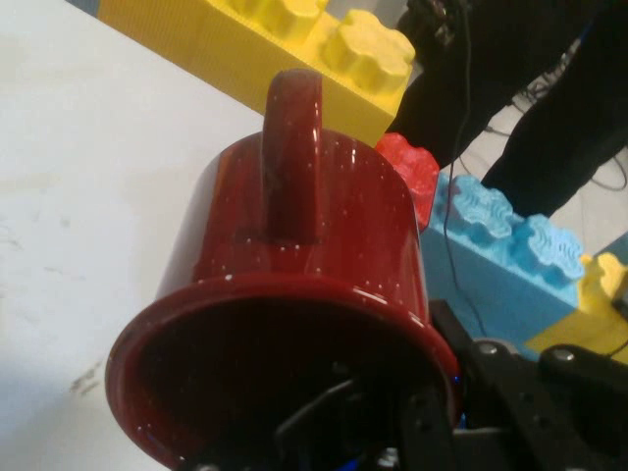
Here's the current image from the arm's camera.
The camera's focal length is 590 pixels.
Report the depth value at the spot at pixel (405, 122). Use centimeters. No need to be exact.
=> Estimated at 103 cm.
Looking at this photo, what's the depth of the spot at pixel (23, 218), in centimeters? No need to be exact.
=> It's about 41 cm away.
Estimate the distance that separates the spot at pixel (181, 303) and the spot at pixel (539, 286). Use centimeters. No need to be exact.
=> I get 97 cm.
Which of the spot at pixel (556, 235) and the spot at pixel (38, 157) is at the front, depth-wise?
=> the spot at pixel (38, 157)
